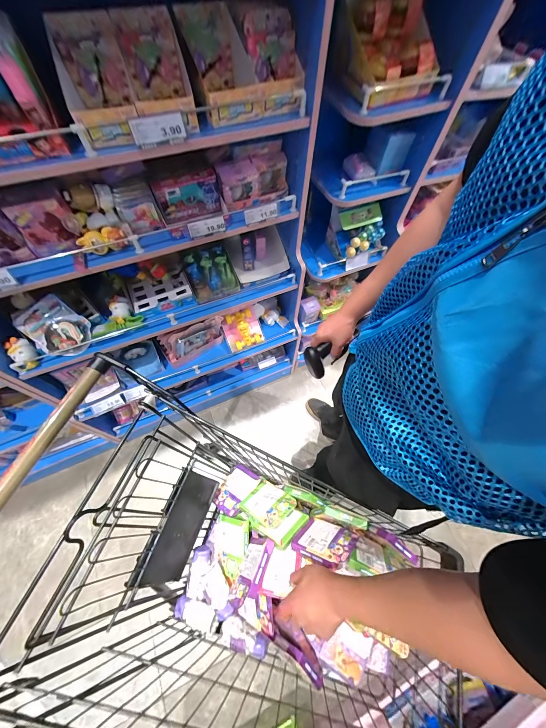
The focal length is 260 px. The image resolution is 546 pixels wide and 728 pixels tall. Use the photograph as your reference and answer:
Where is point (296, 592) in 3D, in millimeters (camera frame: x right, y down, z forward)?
(39, 385, 435)

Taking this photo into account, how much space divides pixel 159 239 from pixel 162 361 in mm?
478

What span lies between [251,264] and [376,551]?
859mm

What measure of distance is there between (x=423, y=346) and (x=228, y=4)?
2.322 feet

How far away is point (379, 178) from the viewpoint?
0.763m

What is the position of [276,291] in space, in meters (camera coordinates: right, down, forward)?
(0.011, -0.249, 0.884)

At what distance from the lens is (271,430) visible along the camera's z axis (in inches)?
49.28

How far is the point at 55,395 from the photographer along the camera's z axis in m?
0.801

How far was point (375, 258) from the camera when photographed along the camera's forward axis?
959mm

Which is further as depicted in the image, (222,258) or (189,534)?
(222,258)

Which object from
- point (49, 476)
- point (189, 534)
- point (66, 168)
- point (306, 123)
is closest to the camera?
point (66, 168)

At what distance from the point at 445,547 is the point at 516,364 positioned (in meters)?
0.491

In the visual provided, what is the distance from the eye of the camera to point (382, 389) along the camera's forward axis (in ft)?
1.105

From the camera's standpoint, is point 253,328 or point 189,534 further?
point 253,328

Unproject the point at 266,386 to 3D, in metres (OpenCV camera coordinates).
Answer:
(-0.033, 0.117, 1.362)

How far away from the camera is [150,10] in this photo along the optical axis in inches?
18.42

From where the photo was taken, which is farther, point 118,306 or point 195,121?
point 118,306

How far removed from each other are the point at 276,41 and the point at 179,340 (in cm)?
72.9

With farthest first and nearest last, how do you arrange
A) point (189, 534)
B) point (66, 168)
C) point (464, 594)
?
1. point (189, 534)
2. point (66, 168)
3. point (464, 594)

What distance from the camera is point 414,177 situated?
2.507ft

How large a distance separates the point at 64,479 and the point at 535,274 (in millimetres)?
1535

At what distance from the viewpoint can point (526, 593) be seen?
0.186 m

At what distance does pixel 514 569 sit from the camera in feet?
0.656
